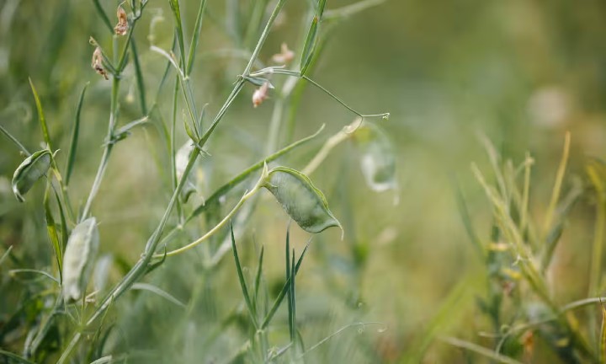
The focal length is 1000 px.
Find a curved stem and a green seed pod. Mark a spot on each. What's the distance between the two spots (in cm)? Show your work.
Curved stem: pixel (220, 223), depth ≈ 36.8 cm
Green seed pod: pixel (79, 259), depth ≈ 34.0 cm
Offset in the image plane ≈ 4.7 cm
Depth offset = 36.8 - 34.0 = 2.8 cm
Straight-line distance = √(offset in the image plane² + depth offset²) = √(4.7² + 2.8²) = 5.5 cm
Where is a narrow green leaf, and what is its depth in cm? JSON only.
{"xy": [247, 173], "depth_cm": 39.4}
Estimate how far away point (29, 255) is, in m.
0.478
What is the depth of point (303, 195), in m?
0.364
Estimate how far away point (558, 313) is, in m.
0.452
